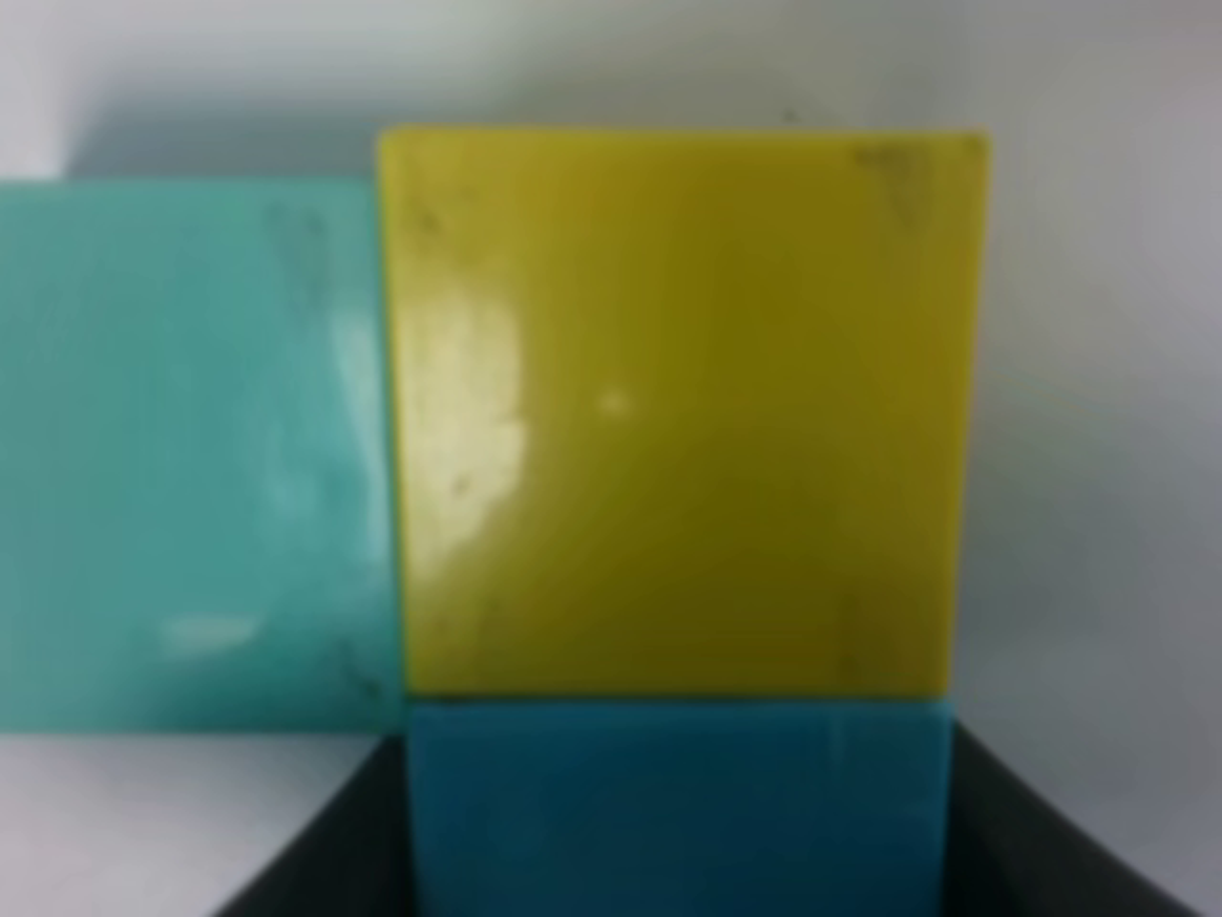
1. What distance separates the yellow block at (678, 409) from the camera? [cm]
~7.9 centimetres.
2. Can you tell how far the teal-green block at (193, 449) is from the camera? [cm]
~8.4 centimetres.
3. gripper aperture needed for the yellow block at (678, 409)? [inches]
~1.5 inches.
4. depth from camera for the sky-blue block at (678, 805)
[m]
~0.086 metres.
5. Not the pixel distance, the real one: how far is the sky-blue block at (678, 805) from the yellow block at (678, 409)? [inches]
~1.2 inches.
